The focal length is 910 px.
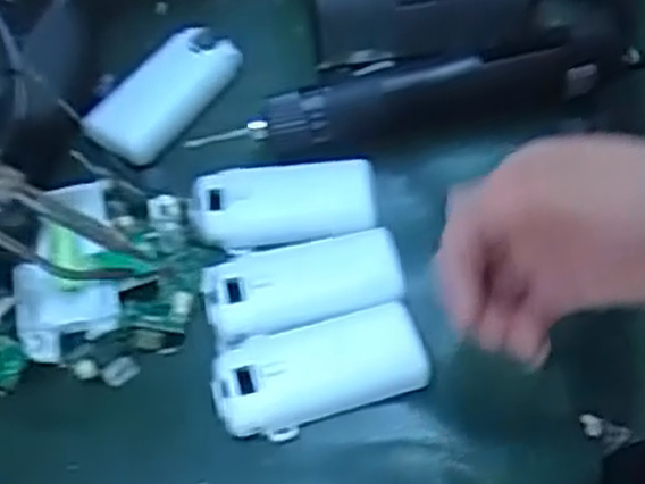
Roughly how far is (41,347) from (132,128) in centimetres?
13.1

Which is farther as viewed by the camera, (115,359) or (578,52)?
(578,52)

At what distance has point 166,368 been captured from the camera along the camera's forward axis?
0.436 m

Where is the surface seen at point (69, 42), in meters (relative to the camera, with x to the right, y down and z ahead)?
(-0.137, -0.108, 0.500)

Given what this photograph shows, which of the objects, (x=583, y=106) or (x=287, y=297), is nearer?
(x=287, y=297)

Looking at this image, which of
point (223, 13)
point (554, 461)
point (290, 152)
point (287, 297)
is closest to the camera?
point (554, 461)

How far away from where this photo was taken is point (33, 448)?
42.2 cm

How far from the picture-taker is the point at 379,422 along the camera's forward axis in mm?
415

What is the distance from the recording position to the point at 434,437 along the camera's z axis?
1.343 ft

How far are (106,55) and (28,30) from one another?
0.079m

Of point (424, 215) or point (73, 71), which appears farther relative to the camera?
point (73, 71)

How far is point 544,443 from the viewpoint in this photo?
1.330 ft

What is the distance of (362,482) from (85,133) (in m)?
0.235

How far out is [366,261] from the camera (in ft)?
1.489

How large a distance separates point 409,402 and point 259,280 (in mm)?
94

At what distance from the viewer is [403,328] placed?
425 mm

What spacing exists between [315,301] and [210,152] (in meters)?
0.108

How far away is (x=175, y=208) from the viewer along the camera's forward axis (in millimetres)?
470

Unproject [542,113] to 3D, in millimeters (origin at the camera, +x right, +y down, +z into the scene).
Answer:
(121, -71, 495)

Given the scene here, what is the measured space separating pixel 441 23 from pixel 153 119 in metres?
0.171

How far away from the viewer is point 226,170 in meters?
0.485

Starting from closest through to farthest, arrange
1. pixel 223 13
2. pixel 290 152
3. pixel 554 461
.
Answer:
pixel 554 461, pixel 290 152, pixel 223 13

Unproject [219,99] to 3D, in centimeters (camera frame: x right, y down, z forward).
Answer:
(-5.8, -8.1, 52.1)
